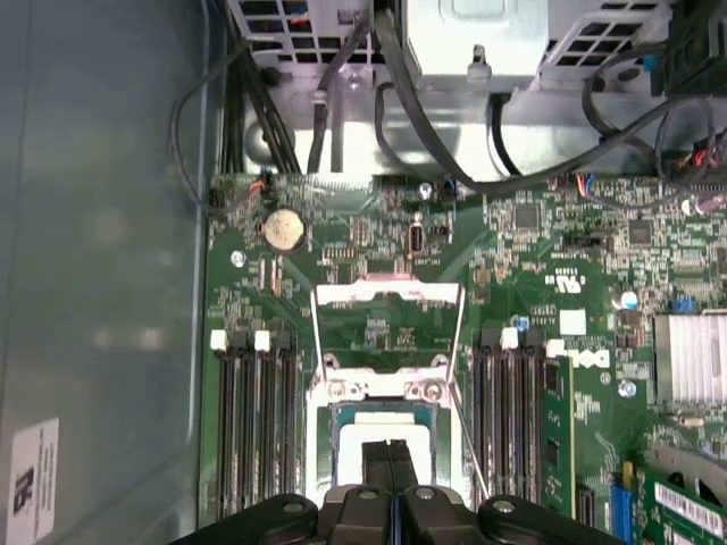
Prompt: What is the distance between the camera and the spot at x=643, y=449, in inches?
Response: 8.6in

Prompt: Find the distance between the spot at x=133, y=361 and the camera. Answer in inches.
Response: 6.4in

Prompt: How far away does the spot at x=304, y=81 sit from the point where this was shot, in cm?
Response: 25.3cm

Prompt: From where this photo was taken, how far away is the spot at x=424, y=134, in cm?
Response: 17.6cm

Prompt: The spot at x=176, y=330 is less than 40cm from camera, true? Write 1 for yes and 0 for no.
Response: 1

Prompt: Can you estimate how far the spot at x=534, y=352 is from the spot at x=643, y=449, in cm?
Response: 7.5cm

